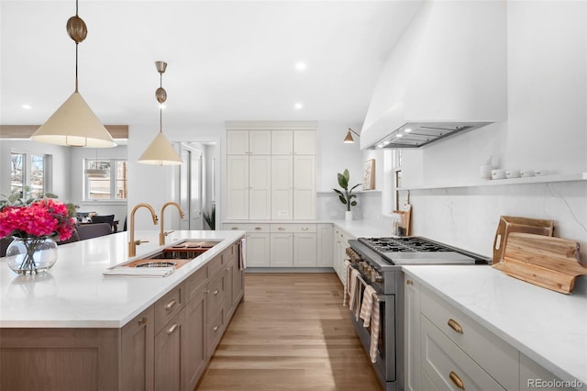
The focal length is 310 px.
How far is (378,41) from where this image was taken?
260cm

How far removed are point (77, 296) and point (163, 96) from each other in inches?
90.9

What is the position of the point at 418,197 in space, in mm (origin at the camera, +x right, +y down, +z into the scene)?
(1265, 23, 3098)

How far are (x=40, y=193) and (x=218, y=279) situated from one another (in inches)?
303

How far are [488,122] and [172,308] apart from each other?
6.99 feet

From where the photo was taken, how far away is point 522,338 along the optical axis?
91 centimetres

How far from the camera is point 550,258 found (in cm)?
142

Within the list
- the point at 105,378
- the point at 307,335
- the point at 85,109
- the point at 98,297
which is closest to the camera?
the point at 105,378

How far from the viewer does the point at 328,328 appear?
3.01m

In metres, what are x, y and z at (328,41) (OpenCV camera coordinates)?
(0.30, -1.32, 2.63)

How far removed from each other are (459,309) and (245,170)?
4522mm

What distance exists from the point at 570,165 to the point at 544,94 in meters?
0.42

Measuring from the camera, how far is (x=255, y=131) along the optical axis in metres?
5.41

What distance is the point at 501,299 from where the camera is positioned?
1267mm

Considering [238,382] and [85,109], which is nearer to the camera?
[85,109]

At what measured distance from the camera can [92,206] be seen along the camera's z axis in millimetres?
8508

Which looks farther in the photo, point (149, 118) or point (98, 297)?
point (149, 118)

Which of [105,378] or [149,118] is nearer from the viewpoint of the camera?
[105,378]

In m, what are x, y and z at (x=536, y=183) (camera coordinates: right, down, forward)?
(1.24, -0.06, 1.56)

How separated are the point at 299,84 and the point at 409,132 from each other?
185 centimetres

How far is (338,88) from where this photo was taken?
3791 millimetres

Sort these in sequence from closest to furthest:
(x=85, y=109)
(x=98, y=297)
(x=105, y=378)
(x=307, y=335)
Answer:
(x=105, y=378), (x=98, y=297), (x=85, y=109), (x=307, y=335)

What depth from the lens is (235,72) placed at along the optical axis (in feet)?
10.8
